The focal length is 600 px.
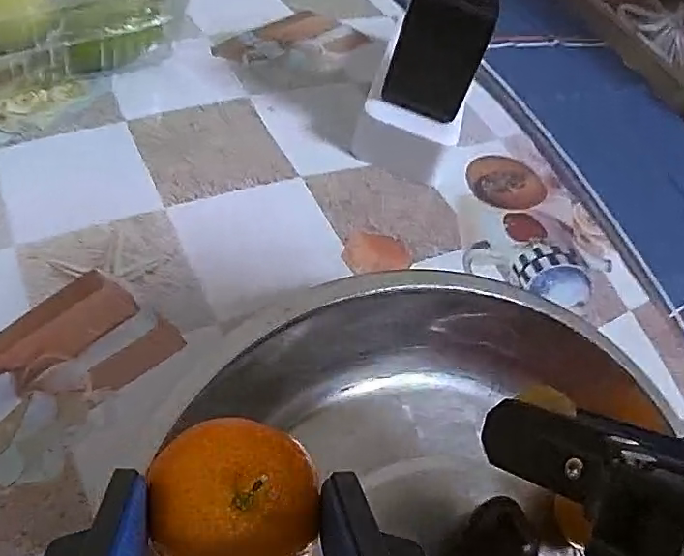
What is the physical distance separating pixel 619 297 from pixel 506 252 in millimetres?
69

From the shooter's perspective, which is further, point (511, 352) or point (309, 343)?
point (511, 352)

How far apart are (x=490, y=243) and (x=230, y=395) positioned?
0.508ft

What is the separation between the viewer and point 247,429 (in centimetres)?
11.8

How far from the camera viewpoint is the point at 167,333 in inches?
8.30

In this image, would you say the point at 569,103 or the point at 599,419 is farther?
the point at 569,103

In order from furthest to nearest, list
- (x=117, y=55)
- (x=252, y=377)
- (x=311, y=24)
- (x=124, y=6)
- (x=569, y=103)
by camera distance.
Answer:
1. (x=569, y=103)
2. (x=311, y=24)
3. (x=117, y=55)
4. (x=124, y=6)
5. (x=252, y=377)

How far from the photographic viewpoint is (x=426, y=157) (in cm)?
27.9

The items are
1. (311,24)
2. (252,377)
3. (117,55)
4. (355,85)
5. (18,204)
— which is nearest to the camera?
(252,377)

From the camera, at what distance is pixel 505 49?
39.8cm

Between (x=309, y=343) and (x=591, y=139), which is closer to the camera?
(x=309, y=343)

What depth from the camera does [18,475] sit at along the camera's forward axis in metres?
0.17

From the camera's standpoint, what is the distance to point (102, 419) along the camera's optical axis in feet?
0.61

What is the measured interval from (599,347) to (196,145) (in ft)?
0.65

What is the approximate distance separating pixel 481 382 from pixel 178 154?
0.17 m

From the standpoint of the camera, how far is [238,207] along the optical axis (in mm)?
253

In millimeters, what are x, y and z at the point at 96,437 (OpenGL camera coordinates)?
(-81, -53, -181)

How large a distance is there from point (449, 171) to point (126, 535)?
0.829ft

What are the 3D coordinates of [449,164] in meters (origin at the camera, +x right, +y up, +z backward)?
(0.058, 0.059, -0.307)

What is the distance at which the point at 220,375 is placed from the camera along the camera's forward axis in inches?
6.87

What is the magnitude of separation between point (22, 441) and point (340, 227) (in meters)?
0.16

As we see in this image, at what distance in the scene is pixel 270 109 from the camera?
295 millimetres

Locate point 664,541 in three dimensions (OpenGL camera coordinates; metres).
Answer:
(0.050, -0.037, -0.073)
